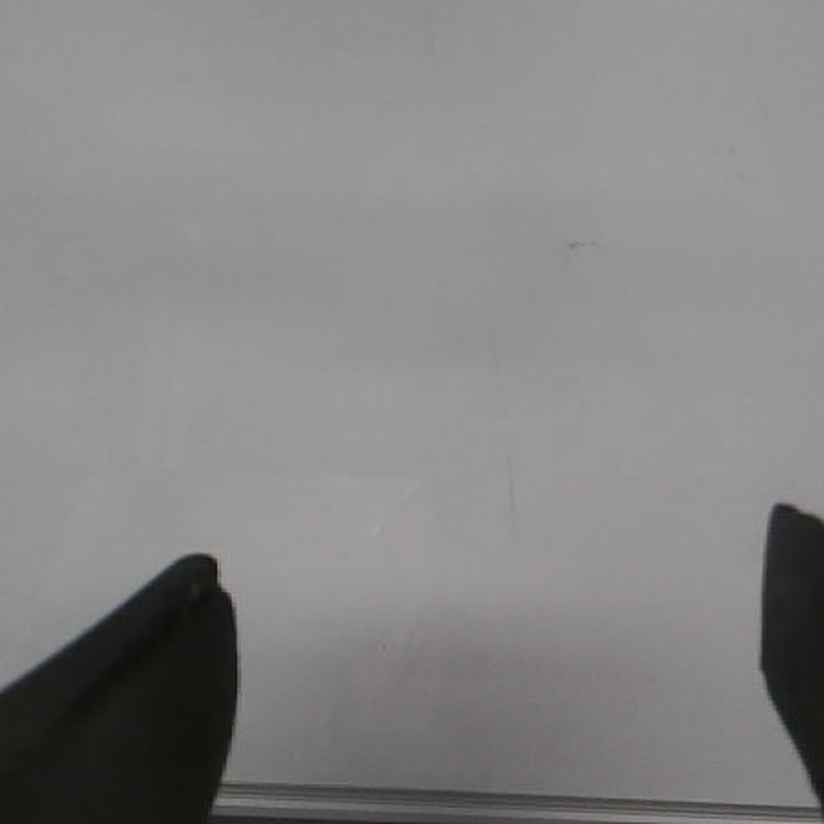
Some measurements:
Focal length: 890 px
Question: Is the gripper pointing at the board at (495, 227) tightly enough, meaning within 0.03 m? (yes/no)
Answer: Yes

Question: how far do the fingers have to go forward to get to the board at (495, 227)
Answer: Around 0.182 m

